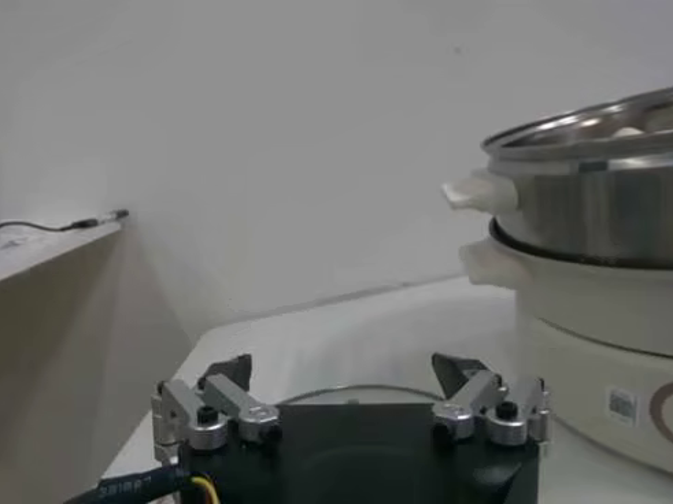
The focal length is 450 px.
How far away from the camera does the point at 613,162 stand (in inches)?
9.42

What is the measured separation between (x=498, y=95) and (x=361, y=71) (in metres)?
0.19

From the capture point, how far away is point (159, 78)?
0.65 meters

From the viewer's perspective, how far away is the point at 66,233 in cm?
62.0

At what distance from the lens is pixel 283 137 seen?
0.66 m

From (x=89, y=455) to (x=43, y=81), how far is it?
2.228 ft

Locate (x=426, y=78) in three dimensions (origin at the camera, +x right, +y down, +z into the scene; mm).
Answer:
(125, -240, 631)

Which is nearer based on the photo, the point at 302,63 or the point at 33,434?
the point at 302,63

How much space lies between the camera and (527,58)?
2.023 feet

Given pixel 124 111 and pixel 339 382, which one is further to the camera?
pixel 124 111

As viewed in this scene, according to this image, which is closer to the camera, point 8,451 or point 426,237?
point 426,237

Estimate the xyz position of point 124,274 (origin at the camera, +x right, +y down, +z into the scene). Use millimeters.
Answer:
(-354, 37, 735)

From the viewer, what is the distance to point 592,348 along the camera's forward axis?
0.29 meters

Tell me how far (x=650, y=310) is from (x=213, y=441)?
0.24 m

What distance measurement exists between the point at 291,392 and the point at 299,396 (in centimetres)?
1.6

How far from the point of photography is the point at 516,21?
1.986ft

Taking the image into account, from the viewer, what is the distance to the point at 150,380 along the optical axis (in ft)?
2.59
